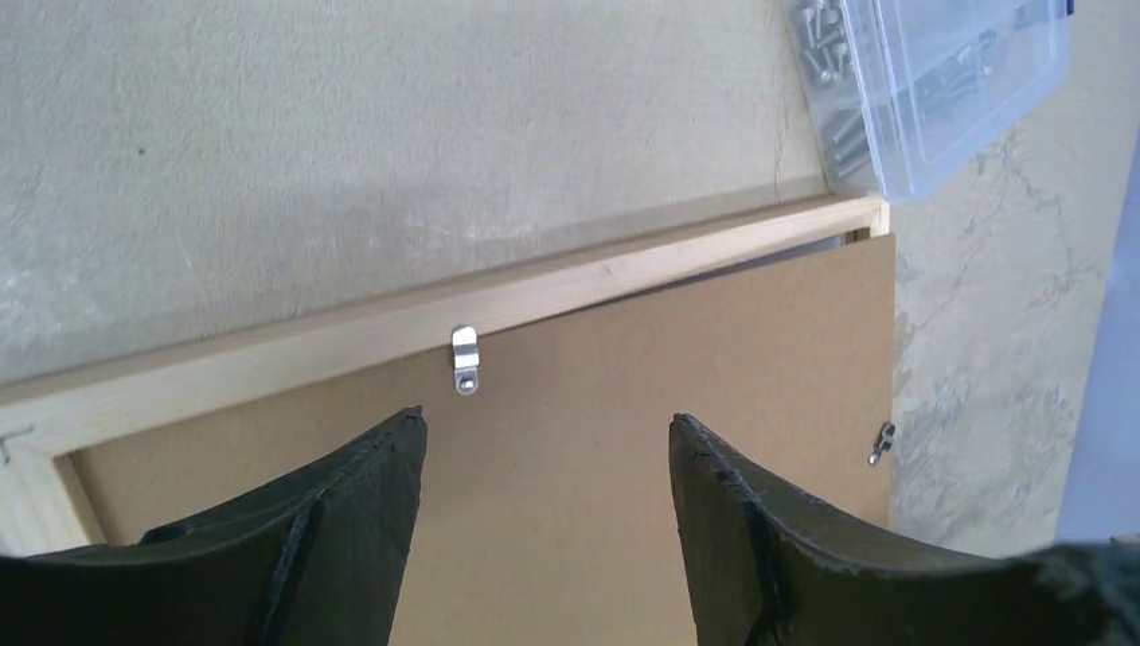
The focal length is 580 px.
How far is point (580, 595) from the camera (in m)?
0.231
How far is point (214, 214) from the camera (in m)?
0.159
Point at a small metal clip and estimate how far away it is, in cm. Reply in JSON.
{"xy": [464, 361], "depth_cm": 18.6}
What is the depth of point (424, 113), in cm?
18.1
